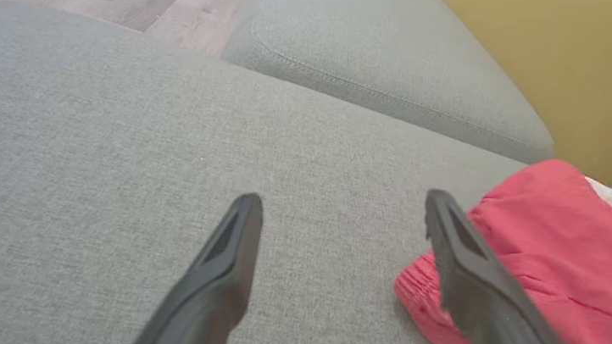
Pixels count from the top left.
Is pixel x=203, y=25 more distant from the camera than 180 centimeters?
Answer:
No
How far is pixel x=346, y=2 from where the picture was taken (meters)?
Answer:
0.750 meters, roughly.
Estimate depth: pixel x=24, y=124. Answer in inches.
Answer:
Depth: 9.6 inches.
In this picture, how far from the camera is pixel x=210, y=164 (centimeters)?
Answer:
The depth is 26.3 centimeters.
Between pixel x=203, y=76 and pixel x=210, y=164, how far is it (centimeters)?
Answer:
Estimated: 12.7 centimeters.
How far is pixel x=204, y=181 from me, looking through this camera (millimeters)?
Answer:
Approximately 251 millimeters.
